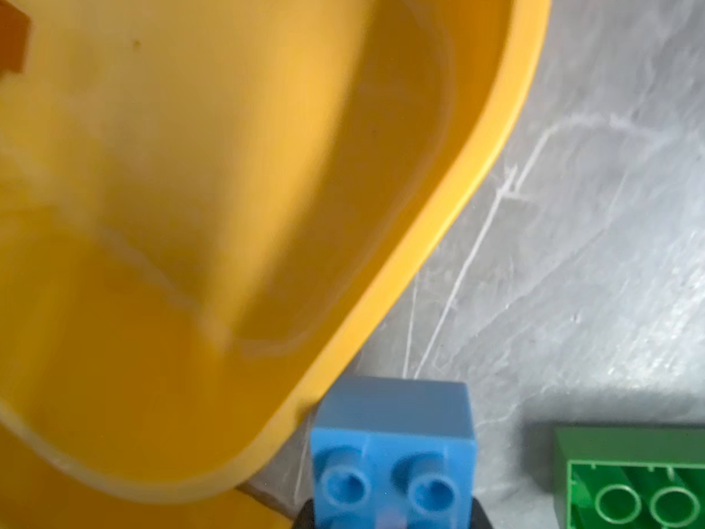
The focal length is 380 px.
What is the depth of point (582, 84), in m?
0.116
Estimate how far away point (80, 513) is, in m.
0.120
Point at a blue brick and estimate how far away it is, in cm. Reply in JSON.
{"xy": [391, 435], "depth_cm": 7.0}
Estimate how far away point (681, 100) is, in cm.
11.2
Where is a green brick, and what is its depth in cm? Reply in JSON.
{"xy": [692, 494], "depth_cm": 11.6}
